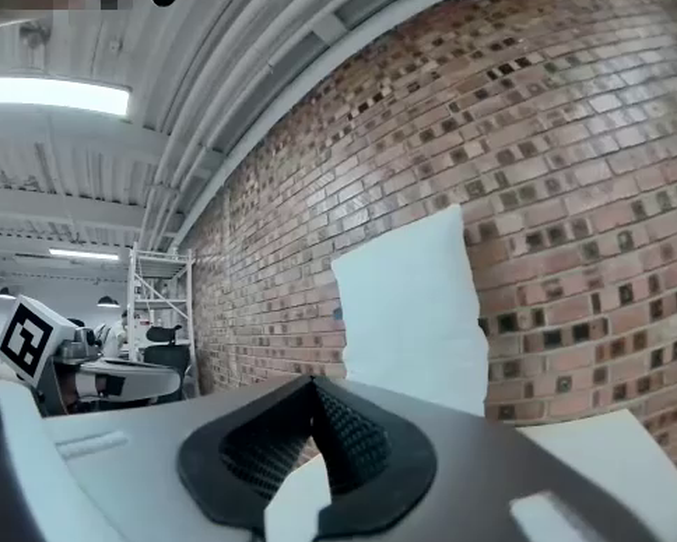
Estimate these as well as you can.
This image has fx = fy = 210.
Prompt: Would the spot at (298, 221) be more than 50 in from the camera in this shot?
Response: No

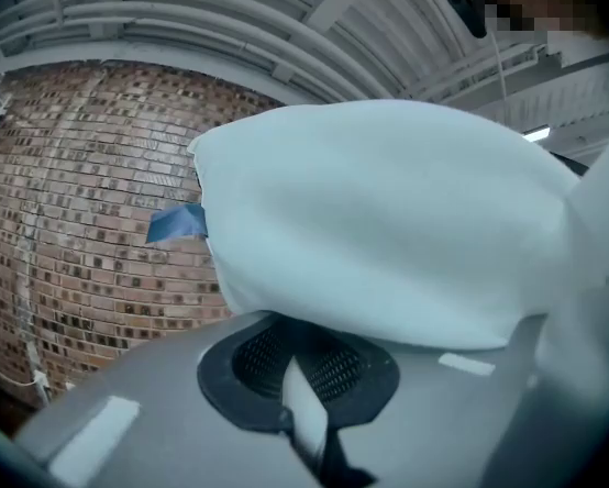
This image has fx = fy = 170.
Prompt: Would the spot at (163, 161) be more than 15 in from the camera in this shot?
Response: Yes

